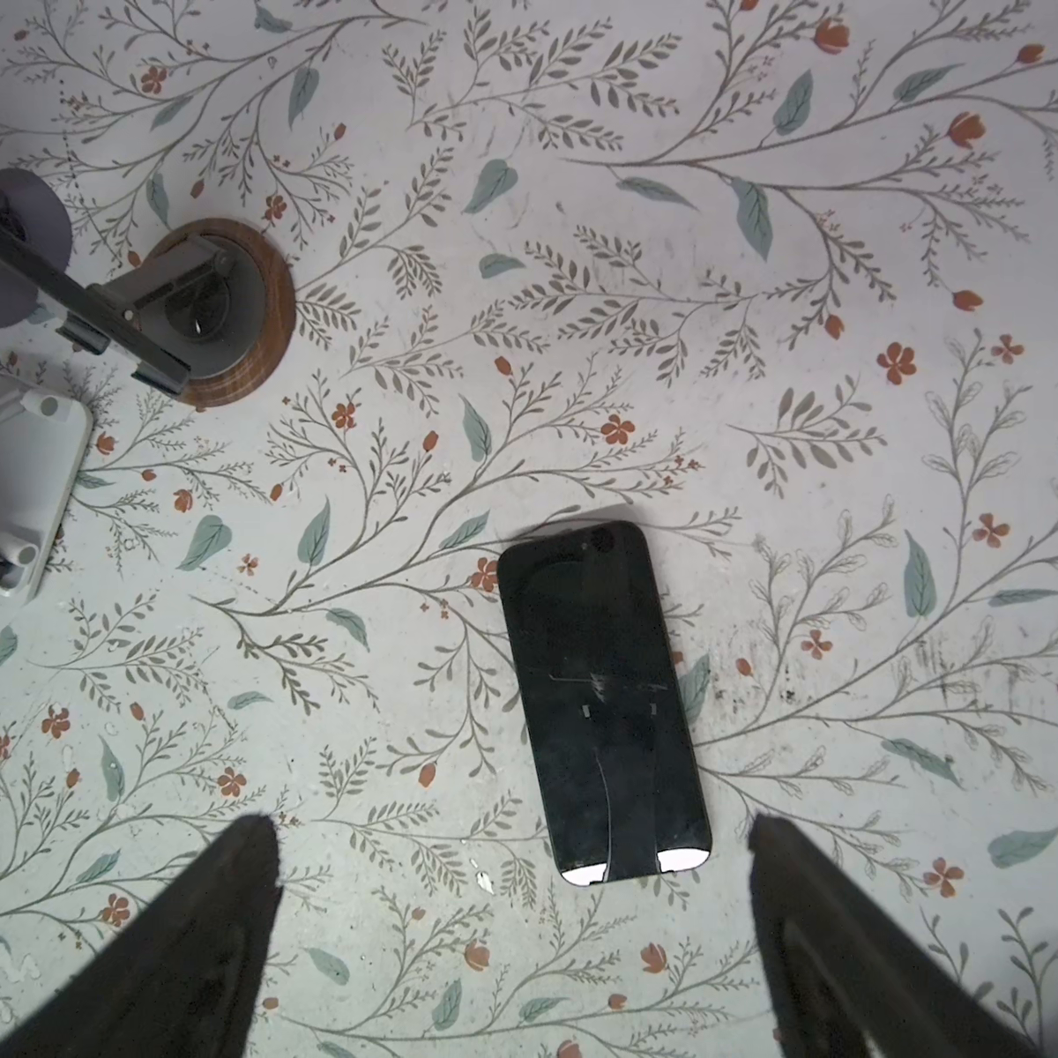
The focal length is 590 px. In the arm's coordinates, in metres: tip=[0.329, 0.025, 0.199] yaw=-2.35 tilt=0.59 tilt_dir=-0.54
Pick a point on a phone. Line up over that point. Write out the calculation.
Phone: at (576, 582)
Spot straight below the gripper: (569, 673)
Offset right in the image ≈ 0.003 m
Offset up in the image ≈ 0.038 m
Image right, in the arm's axes = (cos(yaw), sin(yaw)) = (cos(-2.35), sin(-2.35)) = (-0.703, -0.711)
Image up, in the arm's axes = (-sin(yaw), cos(yaw)) = (0.711, -0.703)
Move = offset right × image right + offset up × image up = 0.003 × (-0.703, -0.711) + 0.038 × (0.711, -0.703) = (0.025, -0.029) m
New position = tip + move = (0.329, 0.025) + (0.025, -0.029) = (0.354, -0.004) m
Length of the move = √(0.025² + (-0.029)²) = 0.038 m
Lined up before the move (within 0.02 m)? 0.038 ≥ 0.02, so no
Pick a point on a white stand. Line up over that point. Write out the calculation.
White stand: at (11, 435)
Spot straight below the gripper: (569, 673)
Offset right in the image ≈ -0.298 m
Offset up in the image ≈ 0.112 m
Image right, in the arm's axes = (cos(yaw), sin(yaw)) = (cos(-2.35), sin(-2.35)) = (-0.703, -0.711)
Image up, in the arm's axes = (-sin(yaw), cos(yaw)) = (0.711, -0.703)
Move = offset right × image right + offset up × image up = -0.298 × (-0.703, -0.711) + 0.112 × (0.711, -0.703) = (0.289, 0.133) m
New position = tip + move = (0.329, 0.025) + (0.289, 0.133) = (0.618, 0.158) m
Length of the move = √(0.289² + 0.133²) = 0.318 m
Lined up before the move (within 0.02 m)? 0.318 ≥ 0.02, so no
